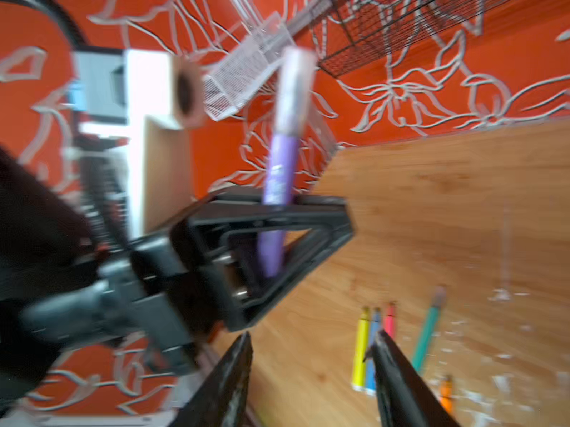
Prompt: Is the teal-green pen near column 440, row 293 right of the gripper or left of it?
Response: Right.

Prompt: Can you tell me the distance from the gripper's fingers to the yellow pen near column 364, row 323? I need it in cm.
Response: Around 37.2 centimeters.

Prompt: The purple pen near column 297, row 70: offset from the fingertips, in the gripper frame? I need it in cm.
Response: Left by 0.5 centimeters, up by 9.0 centimeters and forward by 6.3 centimeters.

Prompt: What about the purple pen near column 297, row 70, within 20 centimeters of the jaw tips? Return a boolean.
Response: True

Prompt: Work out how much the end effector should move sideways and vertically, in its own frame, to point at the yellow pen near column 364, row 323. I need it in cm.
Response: Right by 9.5 centimeters and down by 27.6 centimeters.

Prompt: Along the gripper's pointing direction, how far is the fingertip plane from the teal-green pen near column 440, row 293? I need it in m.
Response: Around 0.226 meters.

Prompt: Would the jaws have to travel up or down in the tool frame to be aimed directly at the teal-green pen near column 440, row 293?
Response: Down.

